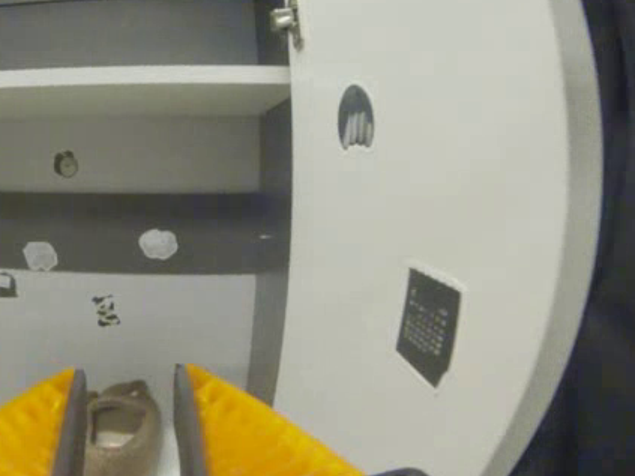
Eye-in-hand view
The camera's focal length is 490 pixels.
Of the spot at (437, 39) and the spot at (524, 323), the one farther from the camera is the spot at (437, 39).
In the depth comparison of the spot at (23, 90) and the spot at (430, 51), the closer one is the spot at (430, 51).
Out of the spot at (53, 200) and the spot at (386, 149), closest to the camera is the spot at (386, 149).
